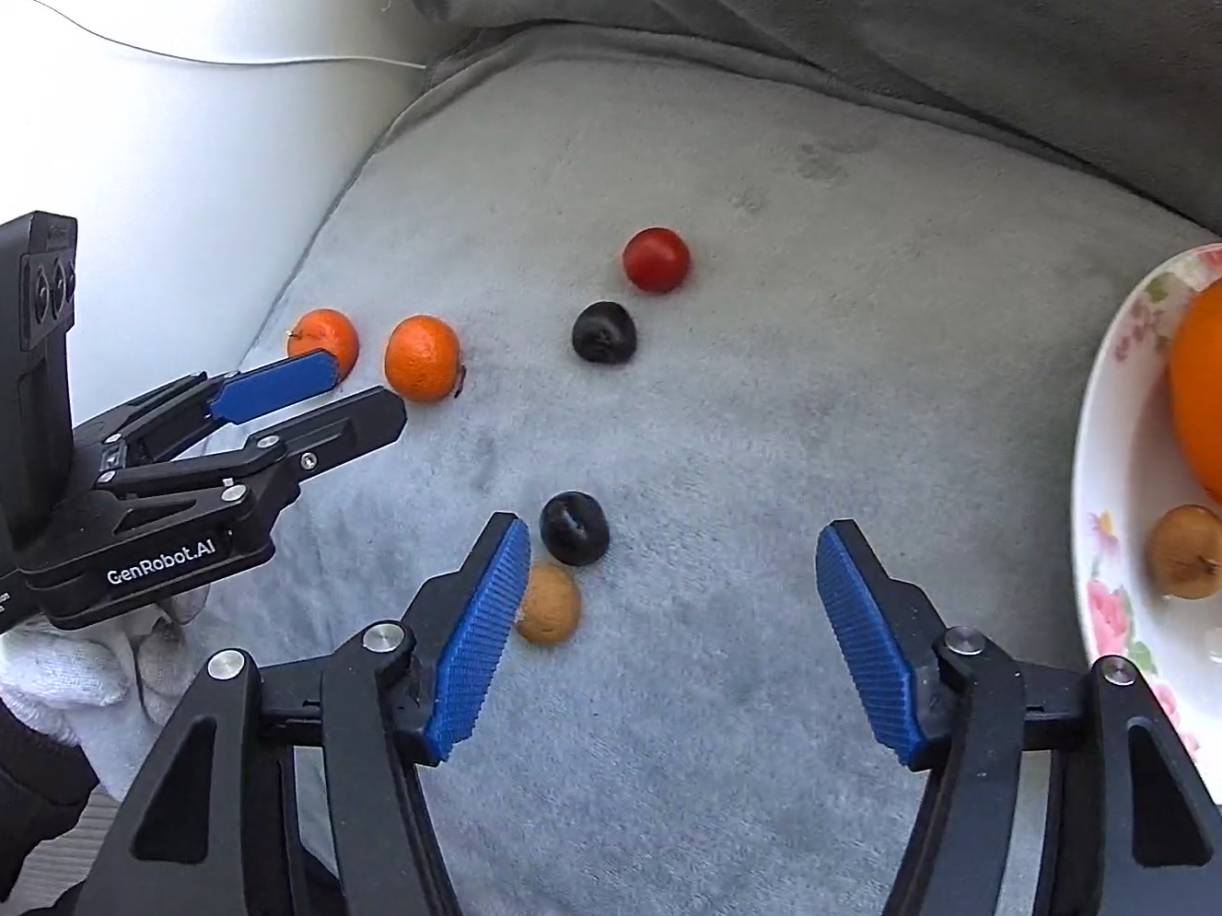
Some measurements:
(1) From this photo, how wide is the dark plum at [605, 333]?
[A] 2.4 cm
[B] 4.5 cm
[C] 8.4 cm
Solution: [A] 2.4 cm
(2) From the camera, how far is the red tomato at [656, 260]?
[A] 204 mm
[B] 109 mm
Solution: [A] 204 mm
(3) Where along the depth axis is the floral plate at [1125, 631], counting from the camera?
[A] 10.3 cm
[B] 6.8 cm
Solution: [A] 10.3 cm
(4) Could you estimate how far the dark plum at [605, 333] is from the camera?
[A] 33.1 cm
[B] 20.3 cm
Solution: [B] 20.3 cm
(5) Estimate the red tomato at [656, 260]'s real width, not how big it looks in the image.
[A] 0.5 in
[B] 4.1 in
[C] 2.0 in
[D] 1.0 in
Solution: [D] 1.0 in
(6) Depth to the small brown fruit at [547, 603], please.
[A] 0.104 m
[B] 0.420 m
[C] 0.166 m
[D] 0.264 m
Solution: [C] 0.166 m
